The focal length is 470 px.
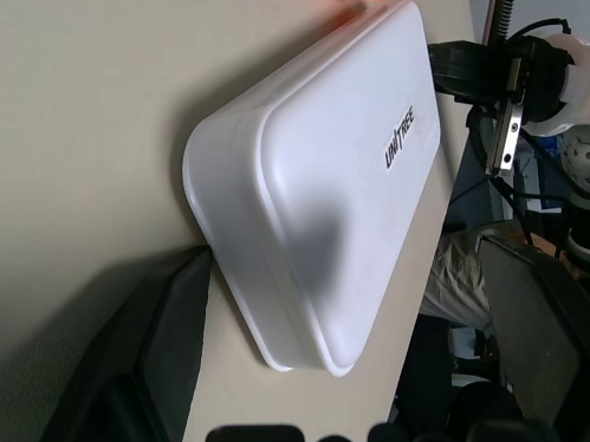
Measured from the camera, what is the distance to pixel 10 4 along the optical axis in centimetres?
9.4

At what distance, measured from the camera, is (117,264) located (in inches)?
4.50

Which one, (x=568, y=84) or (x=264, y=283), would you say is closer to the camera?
(x=264, y=283)

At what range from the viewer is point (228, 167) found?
118 mm

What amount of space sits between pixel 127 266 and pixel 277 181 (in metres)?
0.04

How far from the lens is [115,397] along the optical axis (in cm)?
7.6

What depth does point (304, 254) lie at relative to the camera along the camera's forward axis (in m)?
0.13

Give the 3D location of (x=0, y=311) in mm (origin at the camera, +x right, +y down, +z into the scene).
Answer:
(-57, 18, 91)

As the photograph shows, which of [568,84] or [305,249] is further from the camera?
[568,84]

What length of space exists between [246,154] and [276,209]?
1.6cm

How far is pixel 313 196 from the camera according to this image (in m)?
0.13

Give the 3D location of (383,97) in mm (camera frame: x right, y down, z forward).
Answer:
(37, -51, 193)

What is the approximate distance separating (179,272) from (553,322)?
77 mm

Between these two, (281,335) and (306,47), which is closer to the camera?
(281,335)

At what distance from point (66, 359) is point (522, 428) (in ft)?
0.30

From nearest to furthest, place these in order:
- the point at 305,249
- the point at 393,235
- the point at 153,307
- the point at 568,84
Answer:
1. the point at 153,307
2. the point at 305,249
3. the point at 393,235
4. the point at 568,84

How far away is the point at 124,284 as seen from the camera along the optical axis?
0.12m

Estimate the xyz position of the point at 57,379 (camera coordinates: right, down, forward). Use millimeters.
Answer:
(-51, 34, 100)

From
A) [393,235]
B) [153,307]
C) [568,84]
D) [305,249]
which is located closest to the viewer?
[153,307]

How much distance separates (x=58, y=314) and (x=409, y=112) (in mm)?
181

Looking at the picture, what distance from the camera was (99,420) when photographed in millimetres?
72

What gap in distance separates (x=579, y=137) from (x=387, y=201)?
248 millimetres

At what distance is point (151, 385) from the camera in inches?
3.15
